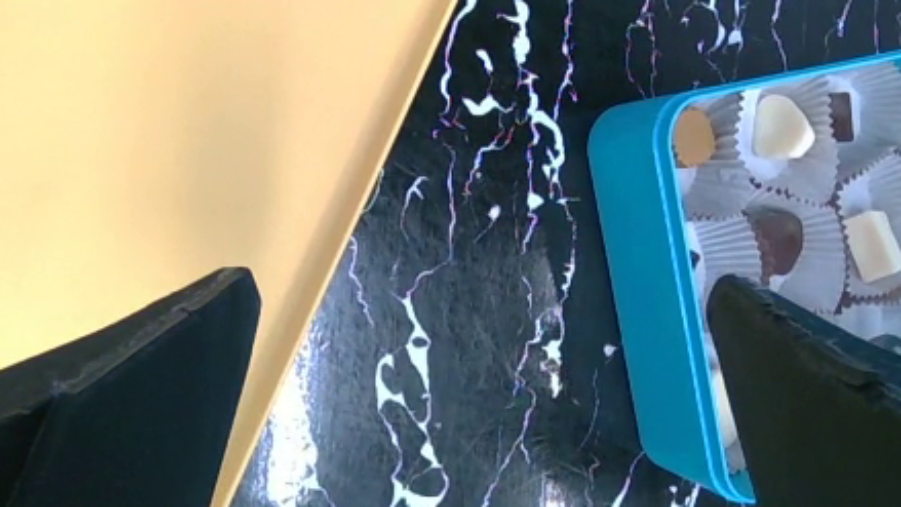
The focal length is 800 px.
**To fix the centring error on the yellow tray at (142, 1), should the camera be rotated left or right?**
Left.

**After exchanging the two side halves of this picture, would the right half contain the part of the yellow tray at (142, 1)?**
Yes.

